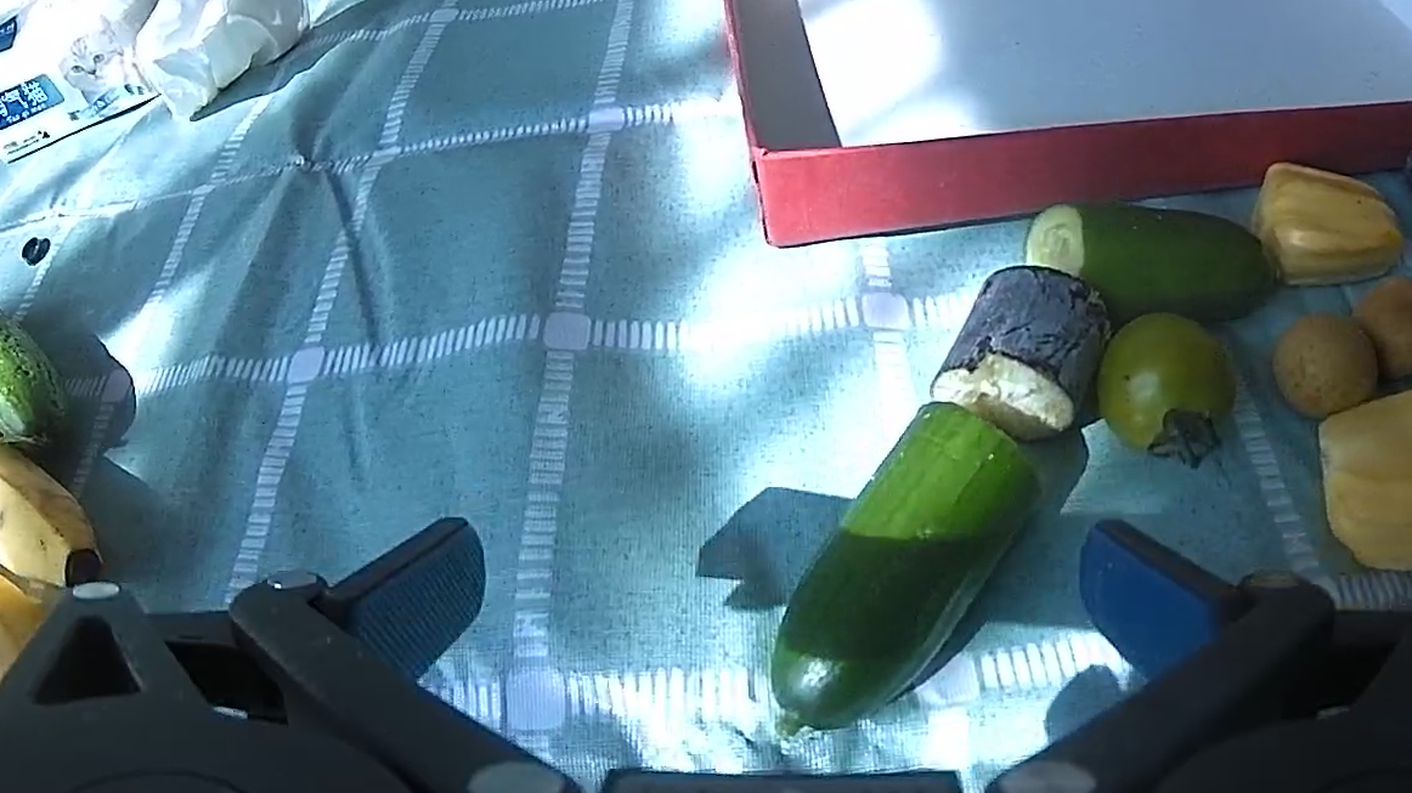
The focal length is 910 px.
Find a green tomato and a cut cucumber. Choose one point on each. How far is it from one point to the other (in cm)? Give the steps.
Green tomato: at (1165, 381), depth ~ 19.4 cm
Cut cucumber: at (949, 497), depth ~ 17.7 cm
Difference across the image ~ 5.8 cm
Depth difference = 19.4 - 17.7 = 1.7 cm
Straight-line distance = sqrt(difference across the image**2 + depth difference**2) = sqrt(5.8**2 + 1.7**2) = 6.0 cm
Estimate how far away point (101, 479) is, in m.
0.23
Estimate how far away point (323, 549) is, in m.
0.21
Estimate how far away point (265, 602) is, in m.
0.08
